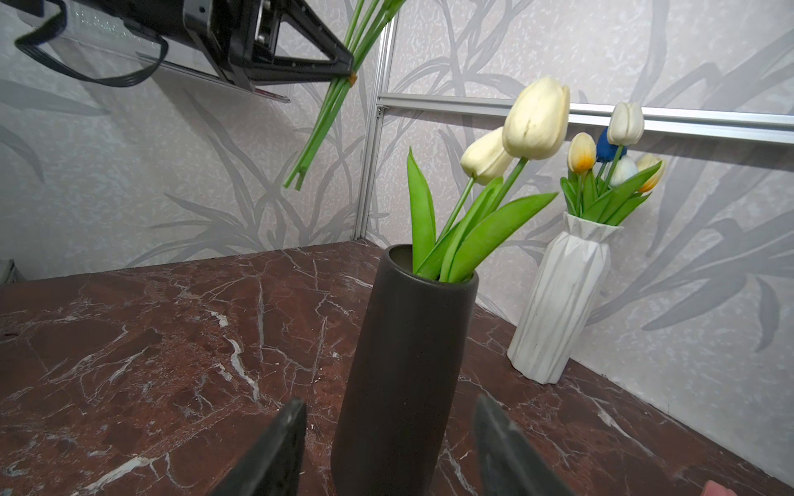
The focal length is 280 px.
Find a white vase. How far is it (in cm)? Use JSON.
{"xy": [575, 265], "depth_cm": 37.9}
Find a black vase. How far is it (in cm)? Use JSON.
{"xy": [414, 327], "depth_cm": 18.2}
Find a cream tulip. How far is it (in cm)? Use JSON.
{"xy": [536, 122], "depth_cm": 16.7}
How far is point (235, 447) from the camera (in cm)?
27.4
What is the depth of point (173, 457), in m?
0.26
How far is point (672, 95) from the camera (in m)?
0.42
